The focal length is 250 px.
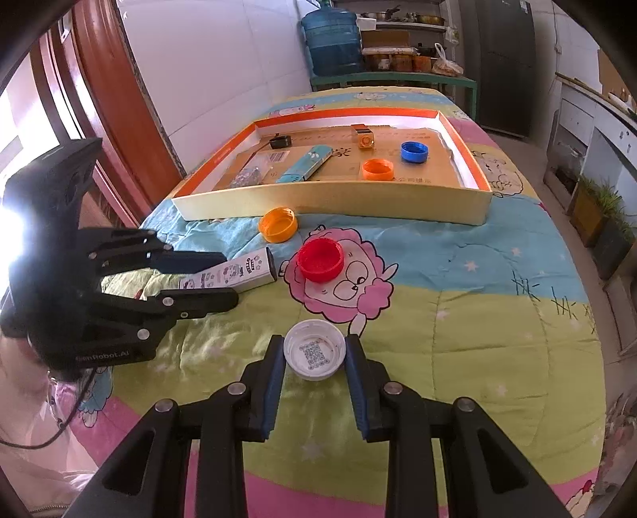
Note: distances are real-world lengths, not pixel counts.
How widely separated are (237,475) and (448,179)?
262 millimetres

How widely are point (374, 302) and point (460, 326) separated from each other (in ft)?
0.179

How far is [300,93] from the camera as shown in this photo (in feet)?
2.610

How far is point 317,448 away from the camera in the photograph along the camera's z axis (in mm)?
98

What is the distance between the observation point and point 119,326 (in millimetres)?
96

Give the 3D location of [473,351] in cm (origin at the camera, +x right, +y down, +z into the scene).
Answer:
(8.6, 4.0, 11.0)

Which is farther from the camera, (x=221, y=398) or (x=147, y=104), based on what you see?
(x=147, y=104)

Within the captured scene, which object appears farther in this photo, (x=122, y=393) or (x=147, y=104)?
(x=147, y=104)

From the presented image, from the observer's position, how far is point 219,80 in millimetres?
369

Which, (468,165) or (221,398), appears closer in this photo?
(221,398)

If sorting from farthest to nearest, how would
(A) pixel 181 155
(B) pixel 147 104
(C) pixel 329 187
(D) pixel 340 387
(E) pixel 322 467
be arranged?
(A) pixel 181 155 → (B) pixel 147 104 → (C) pixel 329 187 → (D) pixel 340 387 → (E) pixel 322 467

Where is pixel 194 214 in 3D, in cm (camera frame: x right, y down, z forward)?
(-12.8, -6.8, 23.1)

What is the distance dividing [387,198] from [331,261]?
6.4 cm

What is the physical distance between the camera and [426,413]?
6.6 centimetres

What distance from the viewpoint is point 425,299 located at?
13.6 cm

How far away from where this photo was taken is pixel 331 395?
114 mm

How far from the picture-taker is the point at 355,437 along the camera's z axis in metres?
0.098

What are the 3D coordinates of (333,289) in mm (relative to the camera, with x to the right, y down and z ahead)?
(11, 6, 153)

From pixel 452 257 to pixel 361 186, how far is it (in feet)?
0.269

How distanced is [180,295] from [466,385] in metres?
0.172

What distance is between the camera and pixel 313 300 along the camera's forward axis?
0.495ft

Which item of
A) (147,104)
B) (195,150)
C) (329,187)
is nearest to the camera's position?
(329,187)

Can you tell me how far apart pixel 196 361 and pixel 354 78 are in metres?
1.242
